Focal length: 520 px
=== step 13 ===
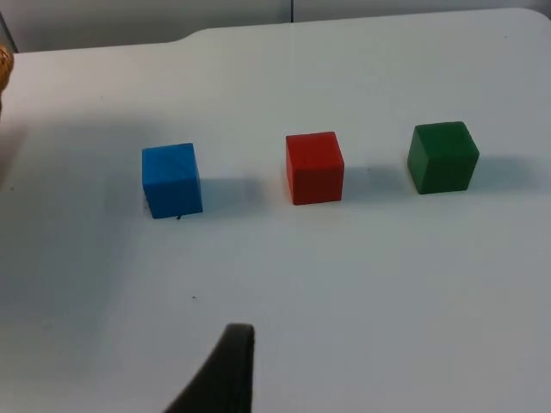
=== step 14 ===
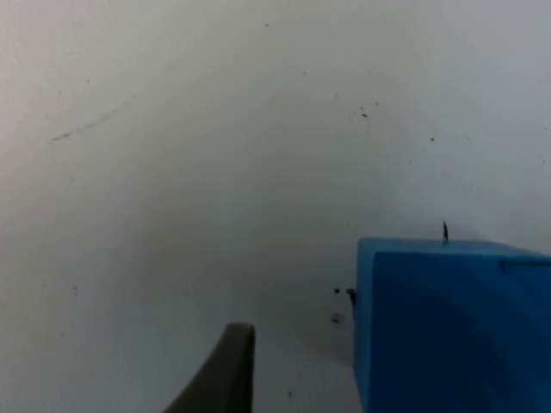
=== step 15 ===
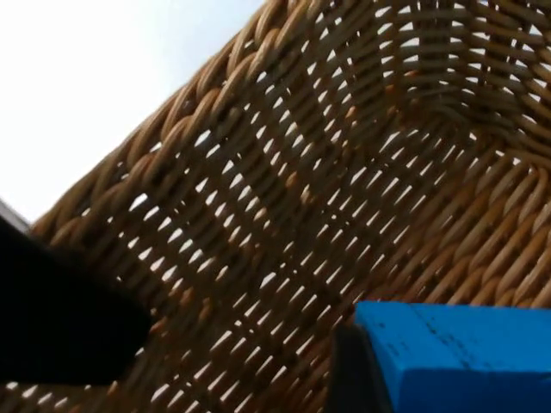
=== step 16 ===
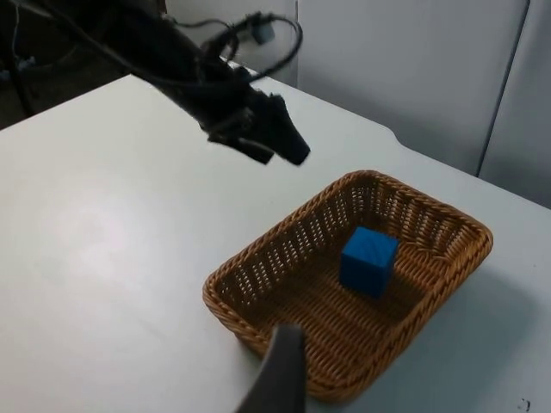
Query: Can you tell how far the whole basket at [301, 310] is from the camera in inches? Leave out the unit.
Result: 23.1
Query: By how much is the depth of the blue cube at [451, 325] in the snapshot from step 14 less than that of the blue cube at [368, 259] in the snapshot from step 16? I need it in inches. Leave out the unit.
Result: 16.8
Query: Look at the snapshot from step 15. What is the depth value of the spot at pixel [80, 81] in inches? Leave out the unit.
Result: 16.1
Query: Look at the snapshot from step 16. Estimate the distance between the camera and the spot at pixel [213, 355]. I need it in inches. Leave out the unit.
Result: 21.8
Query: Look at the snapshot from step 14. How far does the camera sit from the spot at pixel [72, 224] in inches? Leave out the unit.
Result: 8.1
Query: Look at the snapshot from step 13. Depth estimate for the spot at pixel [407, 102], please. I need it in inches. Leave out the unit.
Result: 24.5
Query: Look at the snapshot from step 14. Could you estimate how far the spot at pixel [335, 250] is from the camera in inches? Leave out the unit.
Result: 7.7
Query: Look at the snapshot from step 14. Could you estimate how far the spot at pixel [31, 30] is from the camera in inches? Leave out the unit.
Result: 8.3
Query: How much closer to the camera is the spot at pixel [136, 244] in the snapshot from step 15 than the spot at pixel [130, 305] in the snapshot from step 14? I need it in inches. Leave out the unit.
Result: 1.8
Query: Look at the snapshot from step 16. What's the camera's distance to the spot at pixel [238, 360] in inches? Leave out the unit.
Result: 21.7
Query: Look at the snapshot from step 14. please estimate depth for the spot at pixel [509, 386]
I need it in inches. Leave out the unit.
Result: 5.5
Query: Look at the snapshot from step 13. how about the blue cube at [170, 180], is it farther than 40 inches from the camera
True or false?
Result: false
